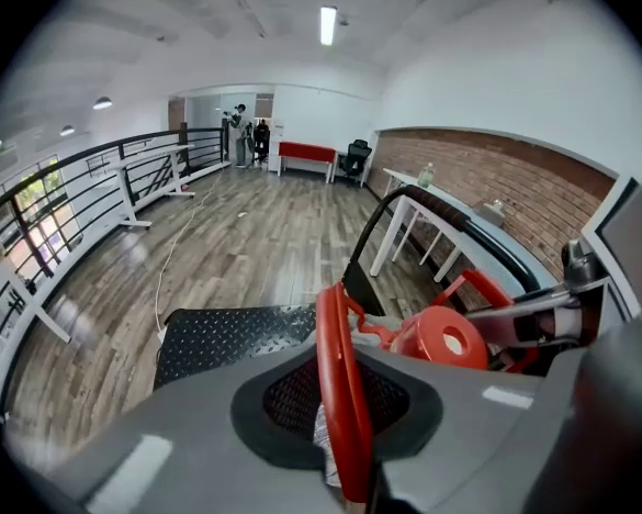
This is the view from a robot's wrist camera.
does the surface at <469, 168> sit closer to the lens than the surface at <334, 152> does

Yes

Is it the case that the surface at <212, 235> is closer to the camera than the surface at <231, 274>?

No

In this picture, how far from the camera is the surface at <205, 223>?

1.6 meters

